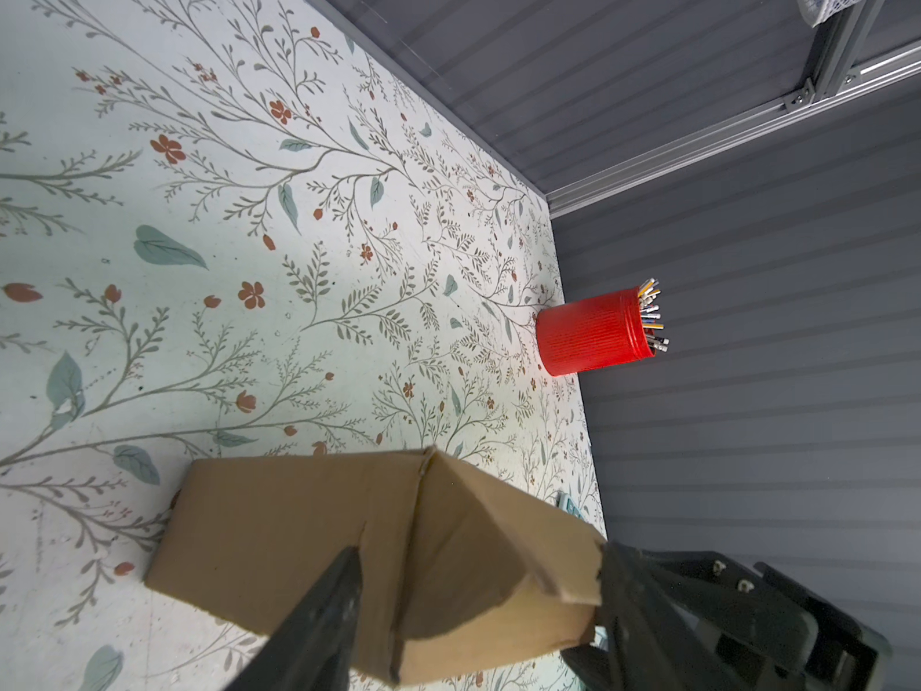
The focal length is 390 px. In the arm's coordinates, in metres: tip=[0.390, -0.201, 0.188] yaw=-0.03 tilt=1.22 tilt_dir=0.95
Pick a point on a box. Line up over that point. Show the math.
Box: at (284, 526)
Going straight down, the gripper lands at: (467, 569)
Offset right in the image ≈ -0.002 m
Offset up in the image ≈ 0.010 m
Image right, in the arm's axes = (cos(yaw), sin(yaw)) = (cos(-0.03), sin(-0.03)) = (1.000, -0.030)
Image up, in the arm's axes = (-sin(yaw), cos(yaw)) = (0.030, 1.000)
Move = offset right × image right + offset up × image up = -0.002 × (1.000, -0.030) + 0.010 × (0.030, 1.000) = (-0.002, 0.010) m
Goal = tip + move = (0.390, -0.201) + (-0.002, 0.010) = (0.388, -0.191) m
Length of the move = √((-0.002)² + 0.010²) = 0.010 m
Lined up before moving (within 0.02 m)? 0.010 < 0.02, so yes
